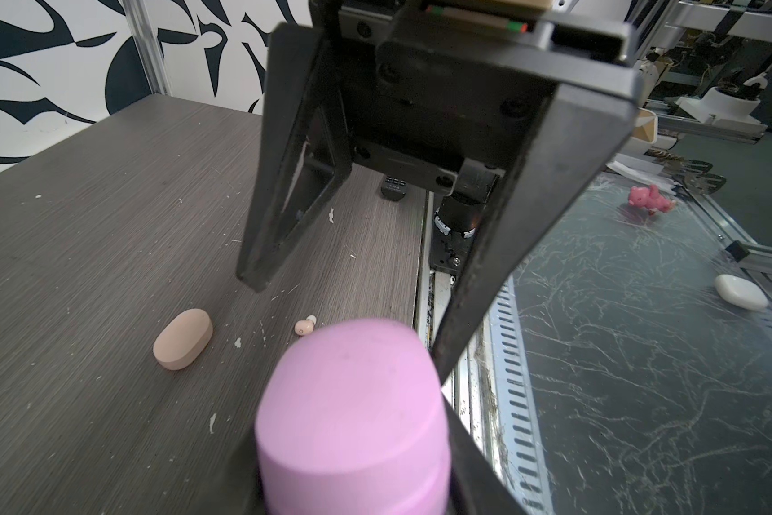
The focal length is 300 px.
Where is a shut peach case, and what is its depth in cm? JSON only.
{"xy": [183, 339], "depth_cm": 31.0}
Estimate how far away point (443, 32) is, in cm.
8.6
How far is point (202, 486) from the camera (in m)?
0.251
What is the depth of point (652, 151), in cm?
70.4
